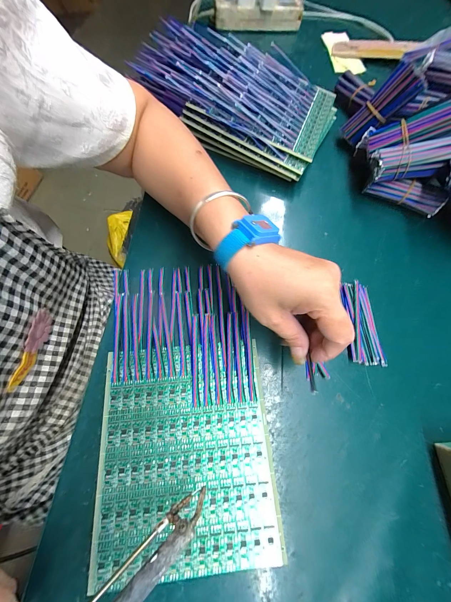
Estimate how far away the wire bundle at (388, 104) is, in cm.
34.6
